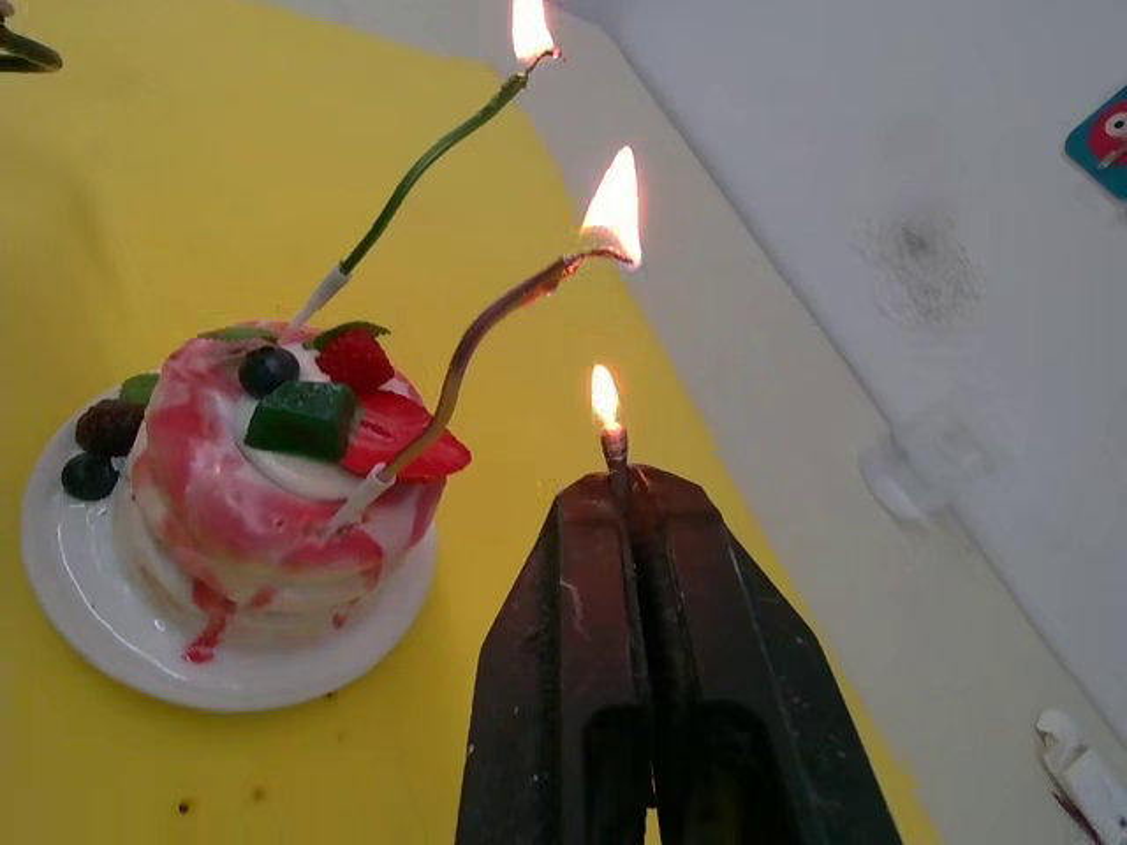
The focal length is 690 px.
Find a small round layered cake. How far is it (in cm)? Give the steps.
Pixel: (268, 423)
Edges: (137, 574), (409, 382)
Apparent span = sqrt((409 - 137)**2 + (574 - 382)**2) = 333 px
True span ~ 9.4 cm
Depth = focal length * true span / apparent span = 690 * 9.4 / 333 = 19.5 cm
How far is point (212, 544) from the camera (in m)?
0.175
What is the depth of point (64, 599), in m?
0.189
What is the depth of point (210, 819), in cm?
19.0
